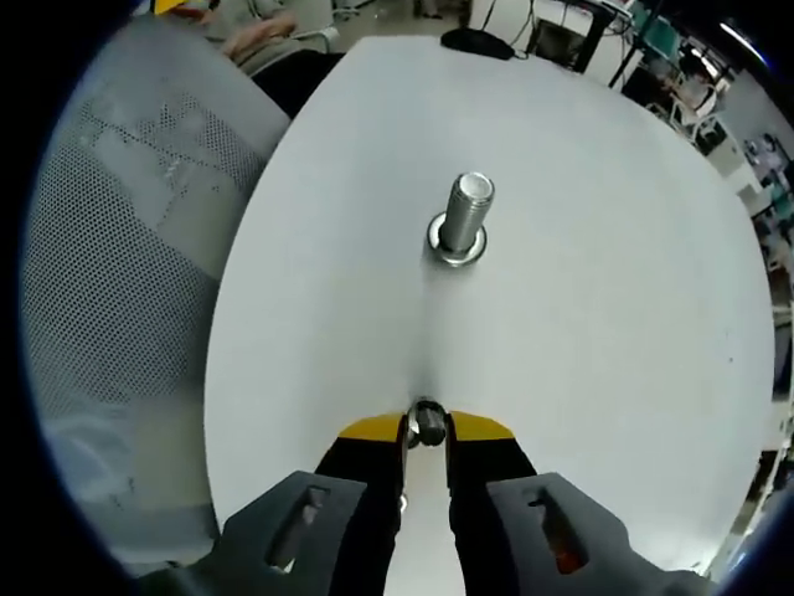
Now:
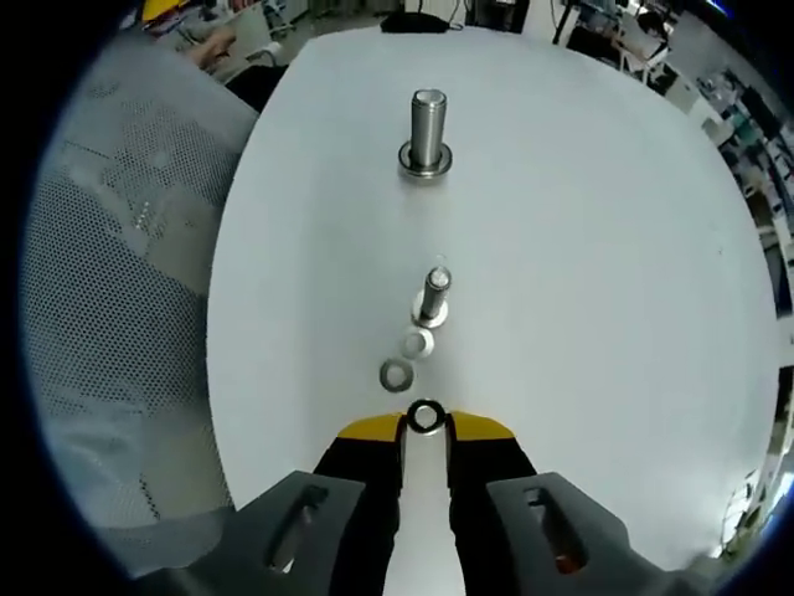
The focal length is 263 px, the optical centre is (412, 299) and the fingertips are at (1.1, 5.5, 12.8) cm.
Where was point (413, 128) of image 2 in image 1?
[449, 213]
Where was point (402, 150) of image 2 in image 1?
[432, 224]
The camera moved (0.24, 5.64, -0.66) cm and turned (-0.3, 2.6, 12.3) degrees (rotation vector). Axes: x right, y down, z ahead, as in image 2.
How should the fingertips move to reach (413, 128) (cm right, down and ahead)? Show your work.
In image 1: (449, 213)
Lens distortion: too large to triangulate
Depth by eye ~ 13.4 cm
Right of the camera ~ 0.0 cm
Down from the camera ~ -10.3 cm
From the fingertips = (right, down, depth) - fingertips = (0.0, -10.3, 13.4) - (1.1, 5.5, 12.8) = (-1.1, -15.8, 0.6) cm
Between the fingers? no
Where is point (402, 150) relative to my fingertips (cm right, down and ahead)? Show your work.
In image 1: (432, 224)
Lens distortion: too large to triangulate
Depth by eye ~ 16.6 cm
Right of the camera ~ -0.7 cm
Down from the camera ~ -10.6 cm
From the fingertips = (right, down, depth) - fingertips = (-0.7, -10.6, 16.6) - (1.1, 5.5, 12.8) = (-1.8, -16.1, 3.8) cm
Between the fingers? no
